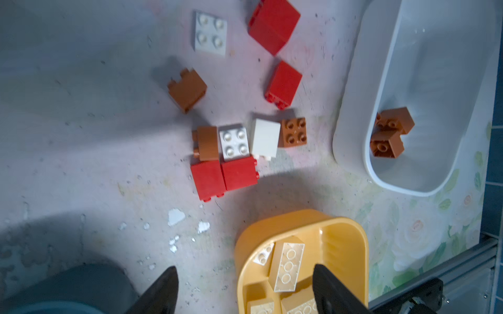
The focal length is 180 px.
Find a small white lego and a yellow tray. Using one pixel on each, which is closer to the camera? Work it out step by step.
Small white lego: at (210, 25), depth: about 18.4 cm
Yellow tray: at (334, 238), depth: about 25.2 cm
Depths: 18.4 < 25.2
Answer: small white lego
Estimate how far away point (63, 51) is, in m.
0.161
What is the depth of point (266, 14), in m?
0.177
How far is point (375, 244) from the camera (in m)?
0.314
